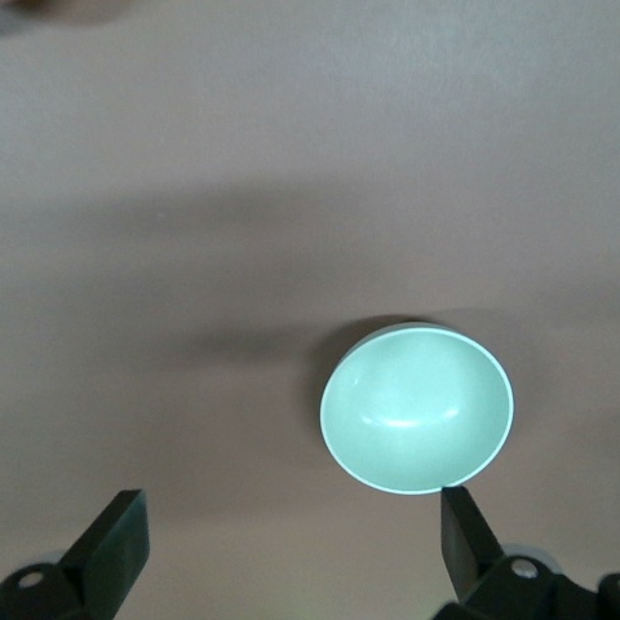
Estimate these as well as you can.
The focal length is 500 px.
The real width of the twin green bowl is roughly 5.2 inches.
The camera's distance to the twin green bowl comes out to 15.5 inches.
